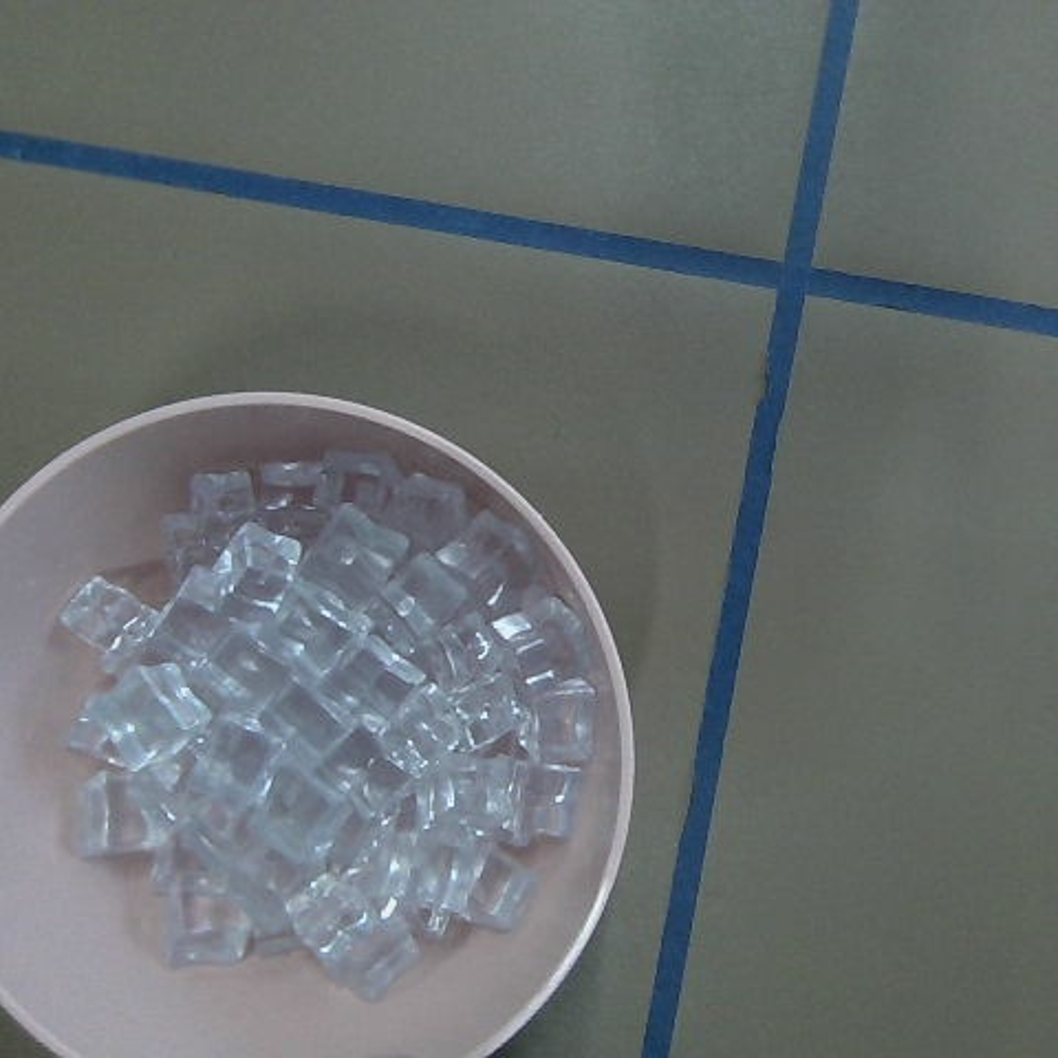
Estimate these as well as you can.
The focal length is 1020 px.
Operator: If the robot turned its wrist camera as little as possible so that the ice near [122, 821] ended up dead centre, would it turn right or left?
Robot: Left
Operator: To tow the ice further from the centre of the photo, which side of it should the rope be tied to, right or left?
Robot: Left
